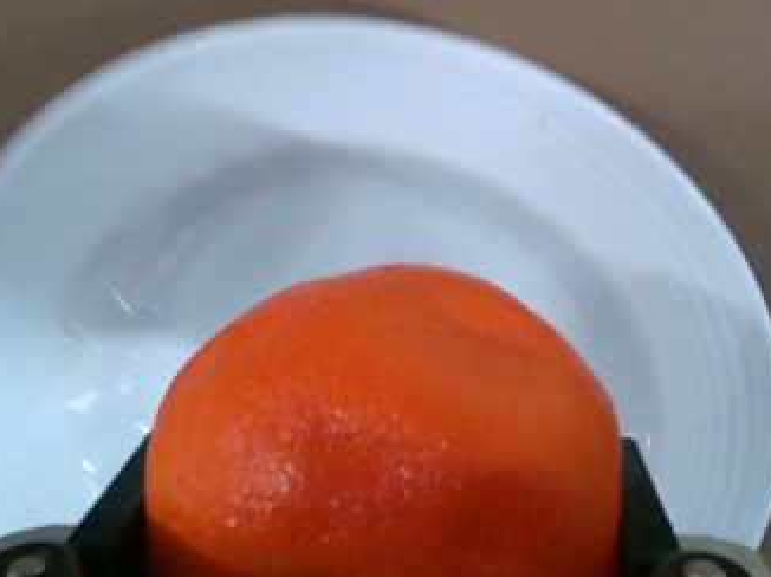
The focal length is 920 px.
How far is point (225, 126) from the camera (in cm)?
22.2
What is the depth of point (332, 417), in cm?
12.1
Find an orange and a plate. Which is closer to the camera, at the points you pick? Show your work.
Orange: at (381, 481), depth ≈ 11.7 cm
Plate: at (244, 159), depth ≈ 22.8 cm
Depths: 11.7 < 22.8
Answer: orange
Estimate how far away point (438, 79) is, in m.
0.212
